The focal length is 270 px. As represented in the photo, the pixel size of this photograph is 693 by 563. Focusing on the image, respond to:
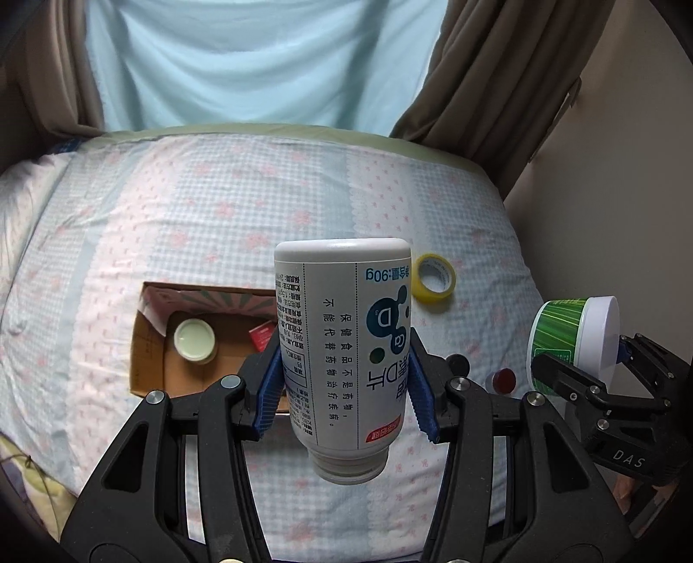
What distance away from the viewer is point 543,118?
0.601 m

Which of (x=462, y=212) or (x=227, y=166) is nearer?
(x=227, y=166)

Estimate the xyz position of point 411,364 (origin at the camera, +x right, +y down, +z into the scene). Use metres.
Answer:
(0.023, 0.036, 0.089)

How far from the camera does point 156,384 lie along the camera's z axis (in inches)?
12.21

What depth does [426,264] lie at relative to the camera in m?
0.544

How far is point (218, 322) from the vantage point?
1.363 feet

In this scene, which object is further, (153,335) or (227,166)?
(227,166)

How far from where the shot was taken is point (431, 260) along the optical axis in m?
0.537

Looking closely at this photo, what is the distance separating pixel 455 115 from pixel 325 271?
0.839 m

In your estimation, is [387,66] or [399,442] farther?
[387,66]

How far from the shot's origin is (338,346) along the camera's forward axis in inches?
2.87

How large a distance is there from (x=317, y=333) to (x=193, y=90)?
1.091 m

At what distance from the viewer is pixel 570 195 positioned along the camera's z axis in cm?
60.4

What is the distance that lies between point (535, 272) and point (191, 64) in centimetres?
143.0

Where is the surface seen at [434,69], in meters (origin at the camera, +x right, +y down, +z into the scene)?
(0.259, -0.579, 0.607)

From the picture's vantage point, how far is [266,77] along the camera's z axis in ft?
2.417

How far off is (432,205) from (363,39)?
0.608 metres

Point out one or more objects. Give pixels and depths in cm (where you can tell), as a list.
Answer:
- bed [182, 208]: 51.0 cm
- small red carton [262, 335]
- round cream-lidded jar [195, 340]: 35.7 cm
- white supplement bottle [341, 341]: 7.3 cm
